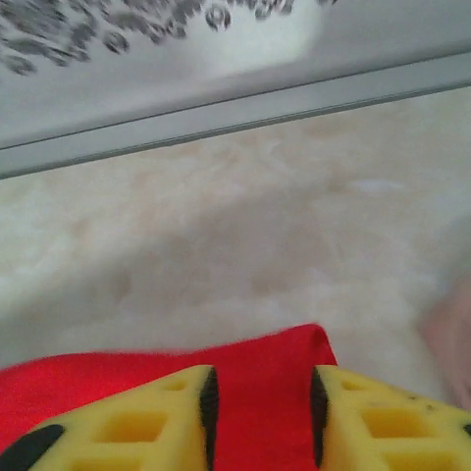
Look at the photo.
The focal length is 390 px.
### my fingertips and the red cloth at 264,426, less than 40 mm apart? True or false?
false

